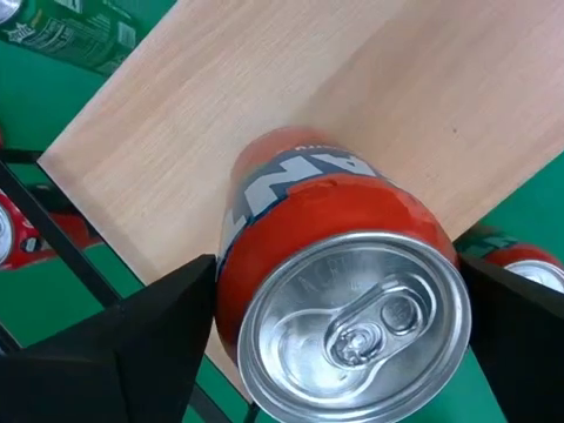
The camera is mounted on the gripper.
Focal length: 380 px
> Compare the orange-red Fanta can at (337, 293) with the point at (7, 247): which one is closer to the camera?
the orange-red Fanta can at (337, 293)
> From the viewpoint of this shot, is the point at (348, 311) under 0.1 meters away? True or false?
true
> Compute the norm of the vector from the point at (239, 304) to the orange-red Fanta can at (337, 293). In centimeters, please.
around 2 centimeters
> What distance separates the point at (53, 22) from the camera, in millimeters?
around 277 millimeters
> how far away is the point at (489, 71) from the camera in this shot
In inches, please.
around 7 inches
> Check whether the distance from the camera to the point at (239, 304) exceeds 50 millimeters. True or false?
true
